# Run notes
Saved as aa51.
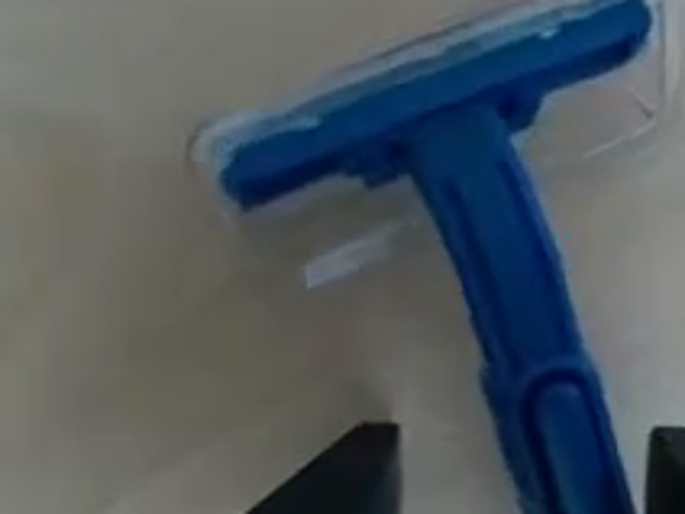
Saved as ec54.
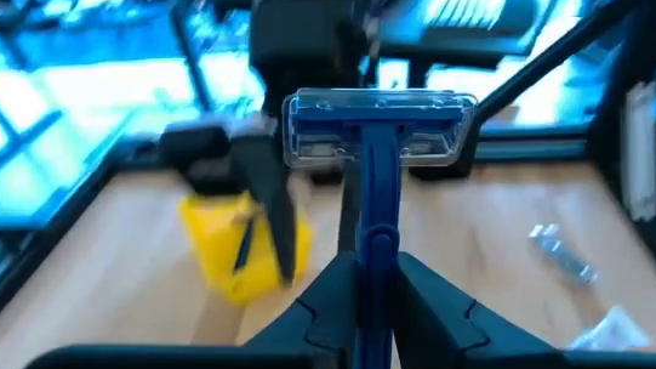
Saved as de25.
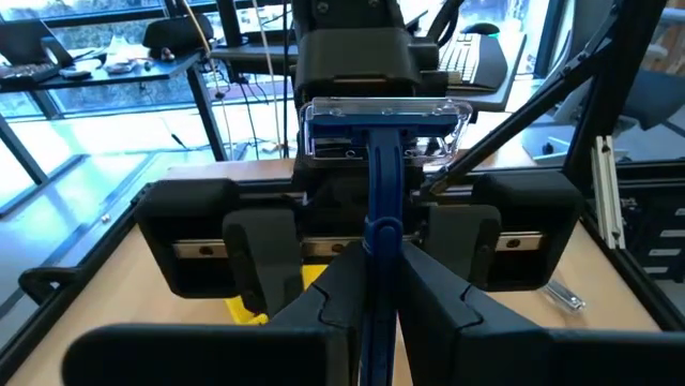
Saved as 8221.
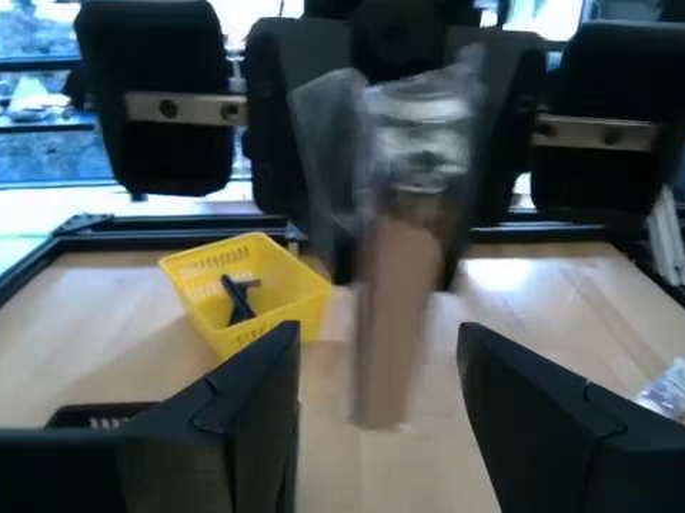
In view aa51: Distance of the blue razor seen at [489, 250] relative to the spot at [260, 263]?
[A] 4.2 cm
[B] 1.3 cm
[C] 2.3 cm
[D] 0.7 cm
C
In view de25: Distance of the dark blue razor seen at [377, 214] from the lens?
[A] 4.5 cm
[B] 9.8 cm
B
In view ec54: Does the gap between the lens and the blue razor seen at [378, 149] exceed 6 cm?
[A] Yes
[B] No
A
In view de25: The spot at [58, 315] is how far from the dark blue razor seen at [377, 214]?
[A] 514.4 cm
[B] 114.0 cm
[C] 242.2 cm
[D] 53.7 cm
D
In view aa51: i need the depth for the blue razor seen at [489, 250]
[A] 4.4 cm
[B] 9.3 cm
B
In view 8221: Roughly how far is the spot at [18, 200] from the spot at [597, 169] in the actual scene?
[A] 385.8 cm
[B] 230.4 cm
A
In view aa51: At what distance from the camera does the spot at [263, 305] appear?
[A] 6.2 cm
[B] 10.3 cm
B
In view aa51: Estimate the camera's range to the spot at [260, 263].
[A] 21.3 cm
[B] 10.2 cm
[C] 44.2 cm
B
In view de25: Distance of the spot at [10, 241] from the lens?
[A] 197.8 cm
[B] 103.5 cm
A
